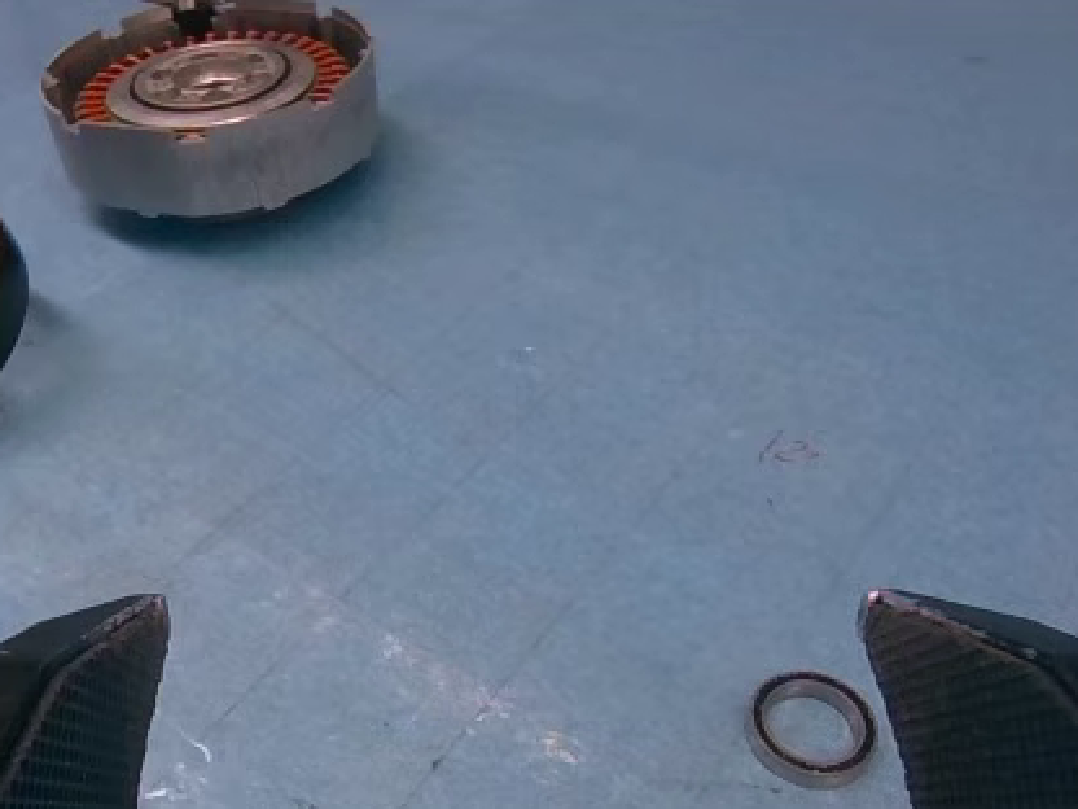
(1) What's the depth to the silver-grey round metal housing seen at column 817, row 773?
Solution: Approximately 16.8 centimetres.
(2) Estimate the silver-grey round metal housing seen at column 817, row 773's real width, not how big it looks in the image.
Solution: 2.1 centimetres wide.
